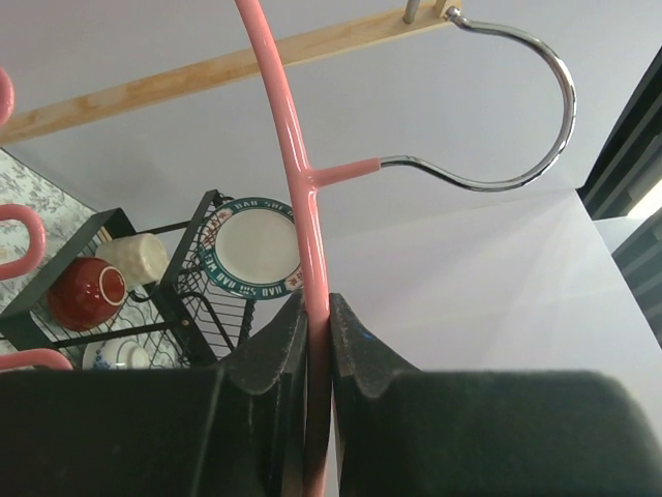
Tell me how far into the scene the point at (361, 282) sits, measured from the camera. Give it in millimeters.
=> 933 millimetres.
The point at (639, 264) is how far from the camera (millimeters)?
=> 2710 millimetres.
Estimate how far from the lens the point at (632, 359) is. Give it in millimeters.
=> 738 millimetres.
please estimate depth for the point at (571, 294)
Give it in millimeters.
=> 815 millimetres.
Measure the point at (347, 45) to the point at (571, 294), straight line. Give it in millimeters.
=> 709 millimetres.
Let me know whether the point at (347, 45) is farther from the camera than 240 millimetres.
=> Yes.
